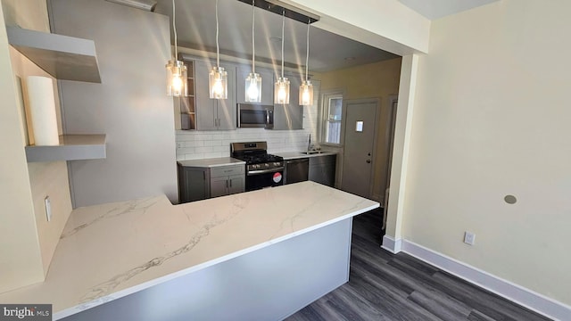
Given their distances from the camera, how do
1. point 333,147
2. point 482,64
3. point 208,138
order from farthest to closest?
1. point 333,147
2. point 208,138
3. point 482,64

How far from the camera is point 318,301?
217cm

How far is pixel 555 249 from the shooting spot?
78.0 inches

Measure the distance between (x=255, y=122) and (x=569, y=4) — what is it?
144 inches

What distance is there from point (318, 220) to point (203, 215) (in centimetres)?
81

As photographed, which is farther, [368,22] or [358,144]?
[358,144]

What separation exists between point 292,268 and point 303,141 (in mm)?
3809

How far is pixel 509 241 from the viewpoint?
2.21 meters

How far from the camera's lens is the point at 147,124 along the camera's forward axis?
2338mm

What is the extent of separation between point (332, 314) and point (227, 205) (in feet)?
4.09

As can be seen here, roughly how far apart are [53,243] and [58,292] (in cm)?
39

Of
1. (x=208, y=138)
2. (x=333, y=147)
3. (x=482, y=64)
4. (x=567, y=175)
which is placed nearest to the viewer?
(x=567, y=175)

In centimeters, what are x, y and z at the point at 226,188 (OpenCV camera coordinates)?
(-90, 43, 375)

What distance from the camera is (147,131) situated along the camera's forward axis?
2346 mm

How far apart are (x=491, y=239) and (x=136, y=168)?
3.39 metres

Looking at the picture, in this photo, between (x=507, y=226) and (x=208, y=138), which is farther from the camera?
(x=208, y=138)

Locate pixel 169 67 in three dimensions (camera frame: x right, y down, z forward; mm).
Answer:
(-703, -567, 1507)

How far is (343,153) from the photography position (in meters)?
5.15

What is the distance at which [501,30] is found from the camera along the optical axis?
2133 mm

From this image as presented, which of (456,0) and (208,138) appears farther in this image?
(208,138)

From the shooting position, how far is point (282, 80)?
1.82 metres

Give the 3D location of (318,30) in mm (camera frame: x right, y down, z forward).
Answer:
(394, -1528, 2916)

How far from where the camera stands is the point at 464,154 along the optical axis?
2.43m
